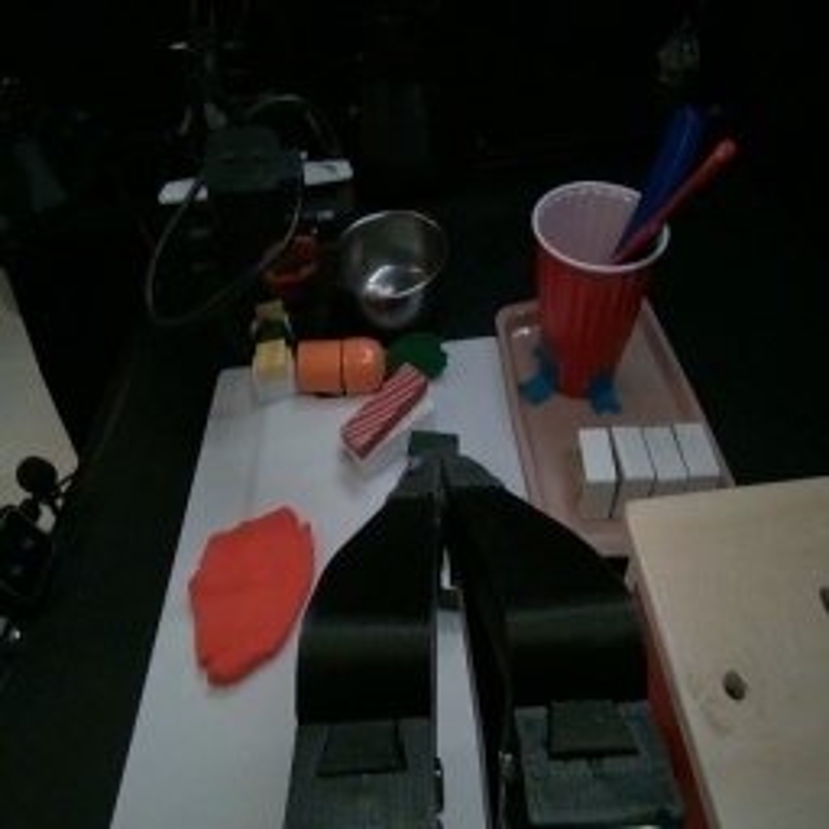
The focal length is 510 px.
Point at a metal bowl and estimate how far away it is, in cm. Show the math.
Position in the image: (396, 254)
Endpoints: (362, 313), (410, 210)
Size in the image = sqrt((410 - 362)^2 + (313 - 210)^2) = 114 px
True size ≈ 11.7 cm
Depth = focal length * true size / size in the image = 510 * 11.7 / 114 = 52.3 cm
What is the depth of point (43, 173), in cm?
63.8
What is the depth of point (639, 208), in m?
0.364
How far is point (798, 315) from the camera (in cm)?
47.2
